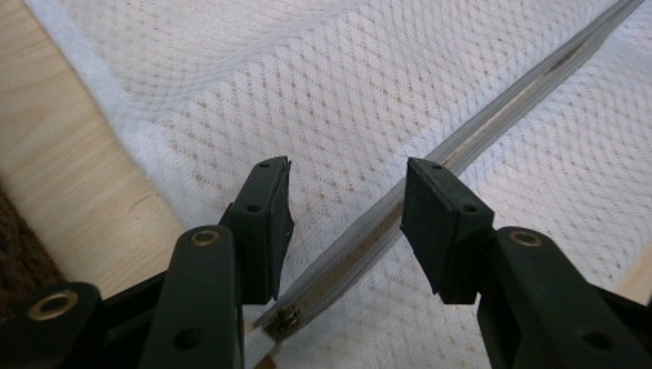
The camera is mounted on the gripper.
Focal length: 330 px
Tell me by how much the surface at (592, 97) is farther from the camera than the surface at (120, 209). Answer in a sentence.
The front-to-back separation from the surface at (120, 209) back to the surface at (592, 97) is 4.3 cm.

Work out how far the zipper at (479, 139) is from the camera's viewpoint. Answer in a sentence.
The camera sees the zipper at (479, 139) at a depth of 15.7 cm.

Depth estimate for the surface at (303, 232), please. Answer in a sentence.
The picture puts the surface at (303, 232) at a depth of 13.2 cm.

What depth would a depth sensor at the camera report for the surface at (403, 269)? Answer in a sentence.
The picture puts the surface at (403, 269) at a depth of 12.4 cm.

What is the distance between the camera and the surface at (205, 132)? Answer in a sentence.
The surface at (205, 132) lies at roughly 14.3 cm from the camera.

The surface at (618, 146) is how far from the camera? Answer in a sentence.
The camera sees the surface at (618, 146) at a depth of 16.4 cm.

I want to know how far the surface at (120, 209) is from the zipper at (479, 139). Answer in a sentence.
A string stretched from the surface at (120, 209) to the zipper at (479, 139) would measure 15.8 cm.

